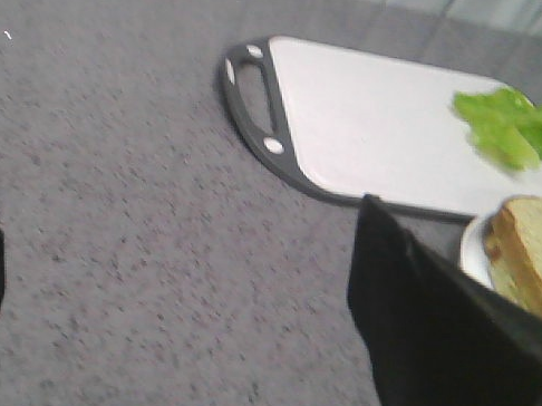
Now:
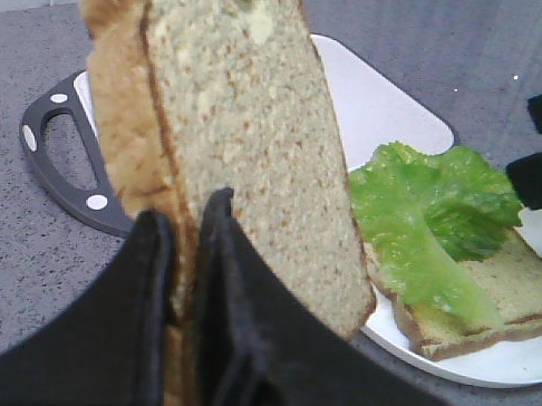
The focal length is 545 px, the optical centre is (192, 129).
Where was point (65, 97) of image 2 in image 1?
[258, 51]
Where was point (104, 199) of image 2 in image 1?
[279, 144]
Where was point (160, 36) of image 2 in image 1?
out of view
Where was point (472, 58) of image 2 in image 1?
out of view
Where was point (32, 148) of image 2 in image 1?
[232, 82]
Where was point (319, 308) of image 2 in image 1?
out of view
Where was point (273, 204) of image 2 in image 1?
out of view
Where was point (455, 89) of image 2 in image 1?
out of view
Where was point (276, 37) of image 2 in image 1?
out of view
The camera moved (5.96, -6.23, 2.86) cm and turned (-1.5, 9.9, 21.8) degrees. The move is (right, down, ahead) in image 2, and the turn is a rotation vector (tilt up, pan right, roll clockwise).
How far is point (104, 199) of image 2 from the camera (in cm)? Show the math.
Same point in image 1: (279, 144)
Lens distortion: small
Without the rotation = (279, 144) rotated by (1.5, -9.9, -21.8) degrees = (183, 115)
Parallax in y = 115 − 199 = -84 px
Pixels from centre = 115 − 129 = -14 px
Depth = (focal length × move down − pixels from centre × move ahead) / parallax = (545 × (-6.23) − (-14) × 2.86) / (-84) = (-3395.35 − (-40.04)) / (-84) = -3355.31 / (-84) = 39.9 cm
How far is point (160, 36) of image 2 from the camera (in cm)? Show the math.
Same point in image 1: out of view, so can't triangulate
Depth by eye ≈ 12.2 cm
